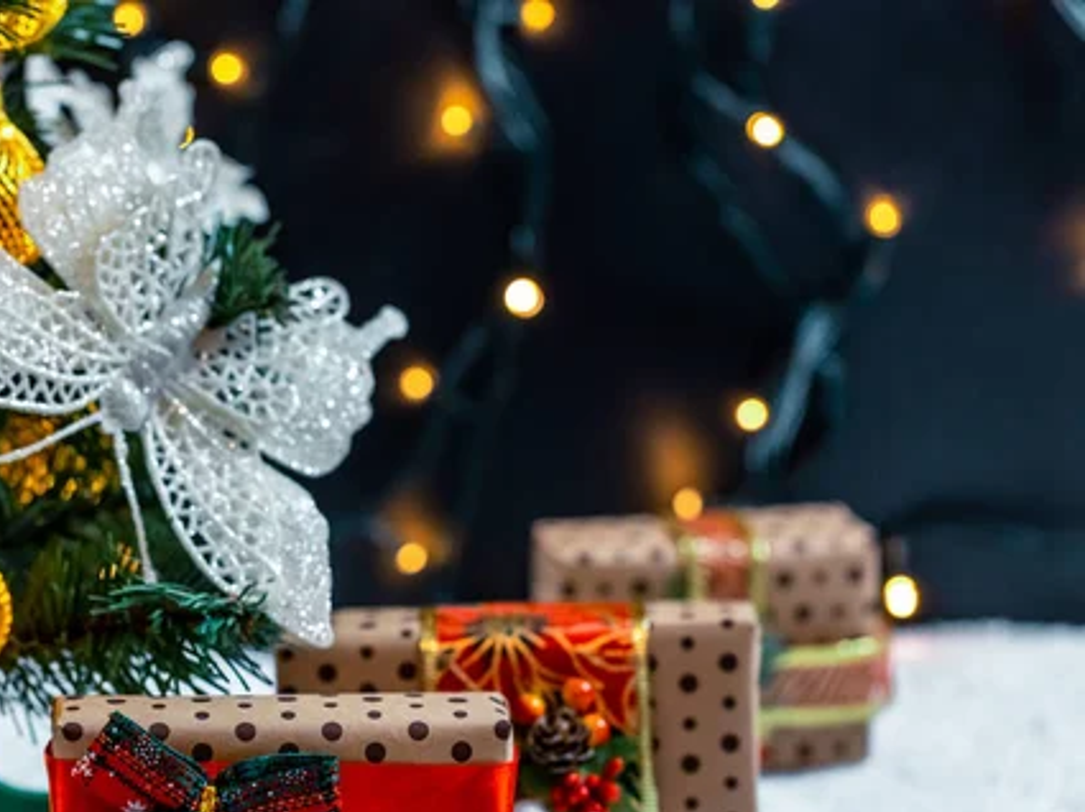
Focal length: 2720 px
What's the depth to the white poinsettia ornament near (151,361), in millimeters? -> 754 millimeters.
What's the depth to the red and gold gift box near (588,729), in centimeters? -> 78.3 centimeters.
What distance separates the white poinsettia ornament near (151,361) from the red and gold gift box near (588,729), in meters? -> 0.165 meters.
